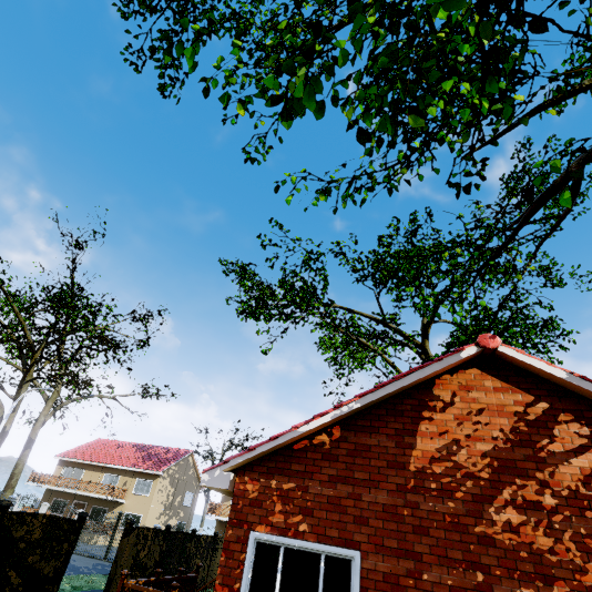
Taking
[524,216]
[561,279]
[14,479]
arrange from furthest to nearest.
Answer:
1. [14,479]
2. [561,279]
3. [524,216]

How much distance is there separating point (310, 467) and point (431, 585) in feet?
8.51

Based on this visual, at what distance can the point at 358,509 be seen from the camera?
647 centimetres

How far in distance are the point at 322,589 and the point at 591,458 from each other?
512 cm

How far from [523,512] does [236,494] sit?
5.07m

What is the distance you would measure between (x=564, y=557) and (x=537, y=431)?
189cm

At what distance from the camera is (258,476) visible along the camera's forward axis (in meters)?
7.10

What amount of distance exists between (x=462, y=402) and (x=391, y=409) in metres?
1.38

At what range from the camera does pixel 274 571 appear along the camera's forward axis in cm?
616

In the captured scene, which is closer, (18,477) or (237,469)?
(237,469)

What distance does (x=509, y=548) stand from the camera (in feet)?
19.1

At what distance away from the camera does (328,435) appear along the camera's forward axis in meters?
7.33

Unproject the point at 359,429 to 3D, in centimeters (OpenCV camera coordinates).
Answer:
(128, 275, 729)

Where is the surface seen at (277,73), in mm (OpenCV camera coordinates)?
(-221, -2493, 4031)

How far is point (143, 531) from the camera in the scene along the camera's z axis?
538 inches

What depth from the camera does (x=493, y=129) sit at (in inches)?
252

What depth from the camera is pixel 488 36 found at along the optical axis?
6.63 ft

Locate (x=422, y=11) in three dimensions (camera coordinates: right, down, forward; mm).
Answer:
(1267, -2864, 3708)

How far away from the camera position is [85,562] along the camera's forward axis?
68.0 ft

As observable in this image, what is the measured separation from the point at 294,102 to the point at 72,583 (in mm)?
20267

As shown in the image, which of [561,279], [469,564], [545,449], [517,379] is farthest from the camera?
[561,279]

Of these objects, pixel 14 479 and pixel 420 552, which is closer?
pixel 420 552

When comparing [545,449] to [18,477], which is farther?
[18,477]
